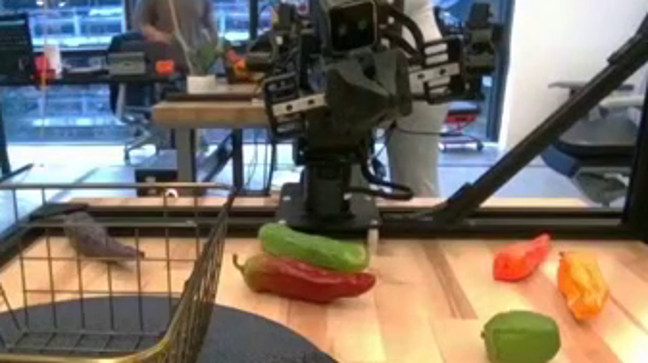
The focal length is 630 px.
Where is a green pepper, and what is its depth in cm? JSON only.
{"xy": [341, 256], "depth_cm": 59.0}
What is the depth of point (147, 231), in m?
0.80
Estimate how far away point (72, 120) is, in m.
4.54
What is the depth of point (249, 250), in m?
0.73
